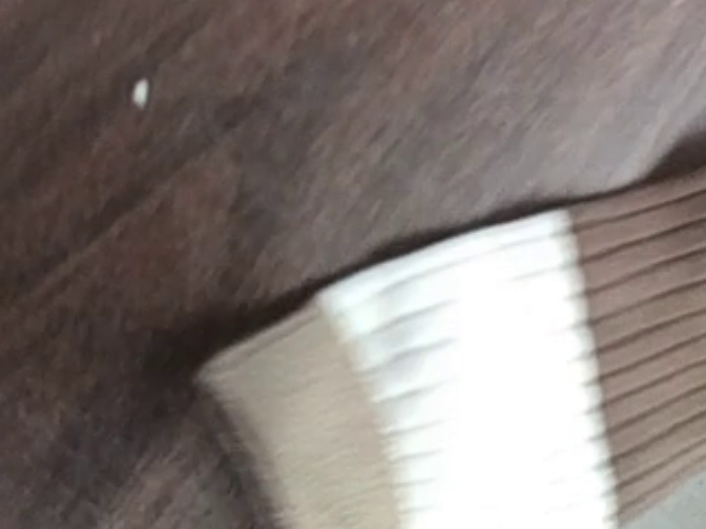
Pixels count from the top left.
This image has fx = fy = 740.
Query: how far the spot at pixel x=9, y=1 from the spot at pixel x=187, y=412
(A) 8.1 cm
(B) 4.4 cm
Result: A
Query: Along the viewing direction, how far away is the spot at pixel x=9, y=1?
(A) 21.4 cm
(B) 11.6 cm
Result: B
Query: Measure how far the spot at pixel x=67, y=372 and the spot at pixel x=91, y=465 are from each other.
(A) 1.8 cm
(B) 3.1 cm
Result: A
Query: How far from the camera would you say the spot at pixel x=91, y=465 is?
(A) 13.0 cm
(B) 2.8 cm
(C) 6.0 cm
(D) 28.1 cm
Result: A
